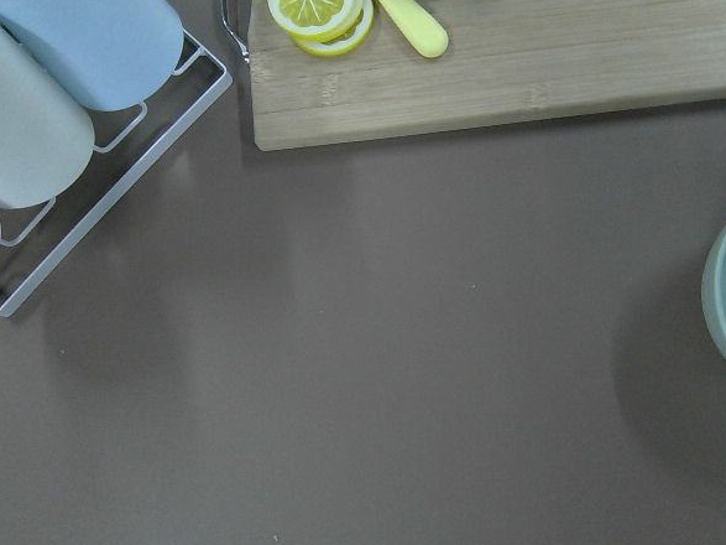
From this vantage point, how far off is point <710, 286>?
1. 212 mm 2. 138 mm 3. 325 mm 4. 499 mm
3
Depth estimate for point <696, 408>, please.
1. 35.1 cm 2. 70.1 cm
1
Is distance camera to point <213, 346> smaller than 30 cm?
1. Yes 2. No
2
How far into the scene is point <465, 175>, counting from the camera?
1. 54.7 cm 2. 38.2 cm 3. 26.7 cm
2
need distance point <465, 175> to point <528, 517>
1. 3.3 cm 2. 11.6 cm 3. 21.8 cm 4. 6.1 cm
3
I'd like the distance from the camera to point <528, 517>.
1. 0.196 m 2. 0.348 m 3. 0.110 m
2
